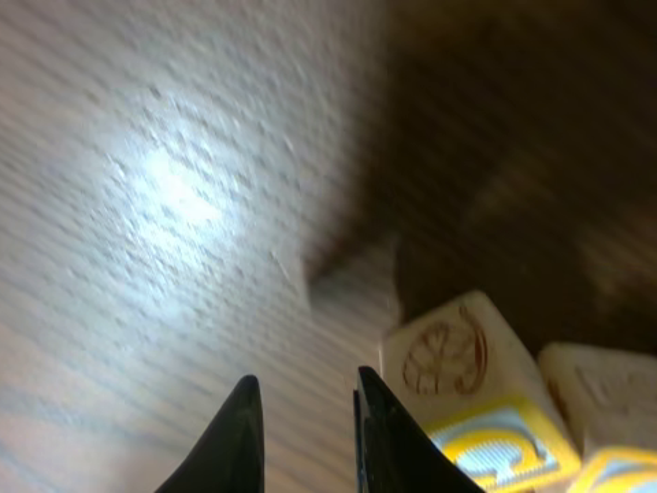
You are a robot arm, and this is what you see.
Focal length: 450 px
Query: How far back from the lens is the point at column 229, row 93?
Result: 8.9 cm
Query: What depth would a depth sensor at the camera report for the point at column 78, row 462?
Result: 15.5 cm
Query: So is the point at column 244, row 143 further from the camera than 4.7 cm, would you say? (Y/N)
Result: Y
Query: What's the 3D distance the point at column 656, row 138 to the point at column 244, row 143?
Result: 8.2 cm
